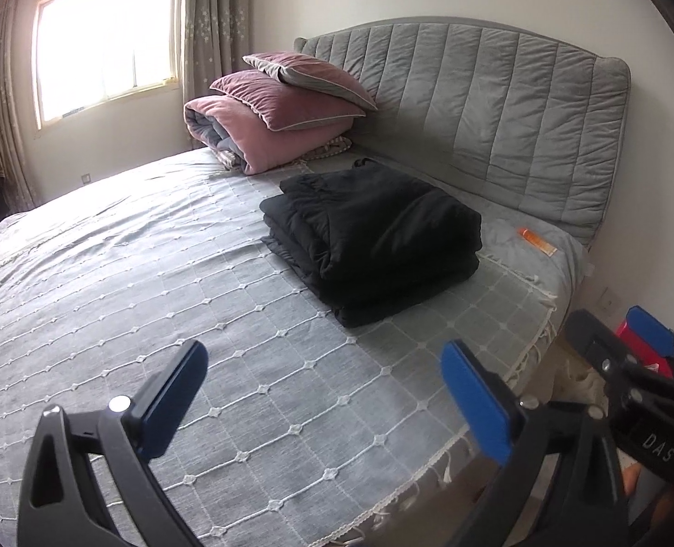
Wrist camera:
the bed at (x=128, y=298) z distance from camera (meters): 0.423
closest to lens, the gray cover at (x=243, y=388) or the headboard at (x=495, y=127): gray cover
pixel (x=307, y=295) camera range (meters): 0.461
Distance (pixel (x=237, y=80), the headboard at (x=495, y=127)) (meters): 1.026
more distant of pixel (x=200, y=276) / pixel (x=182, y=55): pixel (x=182, y=55)
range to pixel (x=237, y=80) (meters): 0.954
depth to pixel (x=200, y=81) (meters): 1.784
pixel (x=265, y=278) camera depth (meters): 0.490
